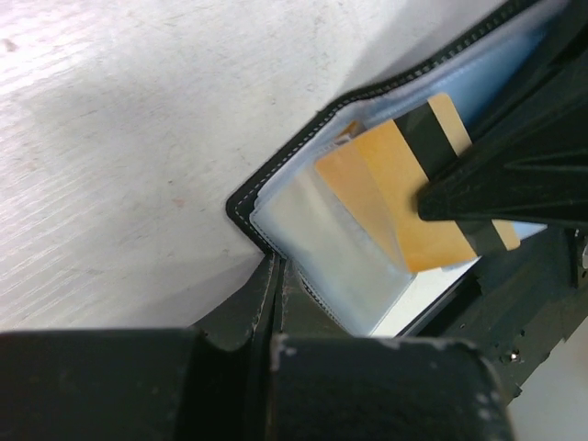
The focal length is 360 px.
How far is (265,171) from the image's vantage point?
139mm

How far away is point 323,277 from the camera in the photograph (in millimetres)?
159

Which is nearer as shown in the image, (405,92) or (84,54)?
(84,54)

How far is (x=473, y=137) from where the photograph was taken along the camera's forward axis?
129 millimetres

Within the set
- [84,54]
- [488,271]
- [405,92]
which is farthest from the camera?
[488,271]

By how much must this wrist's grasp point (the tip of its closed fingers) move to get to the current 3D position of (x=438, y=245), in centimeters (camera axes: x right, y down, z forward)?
(6.8, -0.8, 0.5)

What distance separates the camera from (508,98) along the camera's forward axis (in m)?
0.120

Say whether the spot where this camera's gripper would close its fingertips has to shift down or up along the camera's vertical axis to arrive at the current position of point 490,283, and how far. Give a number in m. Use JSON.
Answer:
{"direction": "down", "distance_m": 0.023}

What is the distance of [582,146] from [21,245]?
0.173 meters

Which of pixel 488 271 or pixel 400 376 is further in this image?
pixel 488 271

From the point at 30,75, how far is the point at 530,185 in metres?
0.157

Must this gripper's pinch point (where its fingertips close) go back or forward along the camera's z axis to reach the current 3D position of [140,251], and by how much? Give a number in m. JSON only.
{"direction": "back", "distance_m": 0.025}

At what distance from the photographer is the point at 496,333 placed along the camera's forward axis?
0.854ft

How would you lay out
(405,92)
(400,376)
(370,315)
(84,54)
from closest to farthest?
(400,376), (84,54), (405,92), (370,315)

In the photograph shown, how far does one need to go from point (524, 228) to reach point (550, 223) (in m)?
0.019

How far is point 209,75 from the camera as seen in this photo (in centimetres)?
12.0

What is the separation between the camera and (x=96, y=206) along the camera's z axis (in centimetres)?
11.5

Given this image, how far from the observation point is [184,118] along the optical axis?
0.394ft

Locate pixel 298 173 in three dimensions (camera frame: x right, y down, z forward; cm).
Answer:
(0.2, -2.0, 14.4)

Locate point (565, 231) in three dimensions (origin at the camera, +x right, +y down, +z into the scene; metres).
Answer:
(0.207, 0.006, 0.270)

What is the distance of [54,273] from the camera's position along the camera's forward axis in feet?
0.373

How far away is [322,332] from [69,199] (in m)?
0.088

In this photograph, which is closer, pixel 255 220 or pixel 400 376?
pixel 400 376

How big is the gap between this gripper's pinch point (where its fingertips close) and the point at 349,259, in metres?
0.033

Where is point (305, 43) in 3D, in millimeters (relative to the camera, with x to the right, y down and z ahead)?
(5, -67, 134)

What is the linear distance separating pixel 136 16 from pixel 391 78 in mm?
103

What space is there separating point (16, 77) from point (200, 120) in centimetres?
5.1
